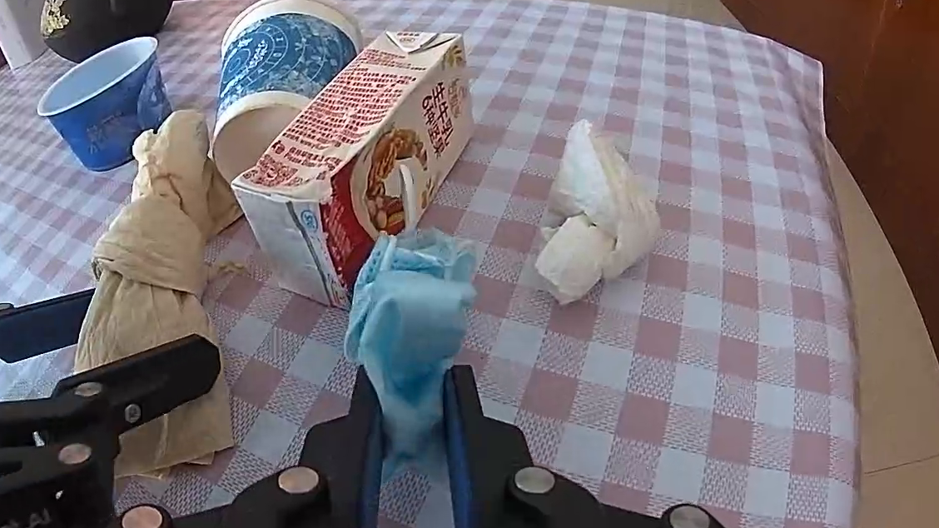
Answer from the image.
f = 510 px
Operator: Do you know how wide the red-and-white milk carton is? (Unit: inches)
Robot: approx. 2.3 in
Operator: Tell which is farther away: the blue face mask or the red-and-white milk carton.
Robot: the red-and-white milk carton
Operator: I want to know how far the white tissue wad is from the camera. (Unit: inches)
Robot: approx. 5.9 in
